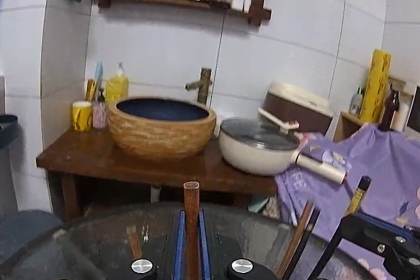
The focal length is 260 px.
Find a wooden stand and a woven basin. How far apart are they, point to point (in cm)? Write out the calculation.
Wooden stand: at (92, 161), depth ≈ 78.3 cm
Woven basin: at (162, 129), depth ≈ 75.2 cm
Offset across the image ≈ 24.9 cm
Depth offset = 78.3 - 75.2 = 3.1 cm
Total distance = √(offset across the image² + depth offset²) = √(24.9² + 3.1²) = 25.1 cm
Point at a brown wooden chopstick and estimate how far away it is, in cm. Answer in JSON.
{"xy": [191, 199], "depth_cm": 11.9}
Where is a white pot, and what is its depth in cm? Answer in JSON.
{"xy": [257, 148], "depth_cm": 76.6}
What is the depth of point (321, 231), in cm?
72.4
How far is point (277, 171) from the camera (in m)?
0.815
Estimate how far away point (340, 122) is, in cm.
121.5
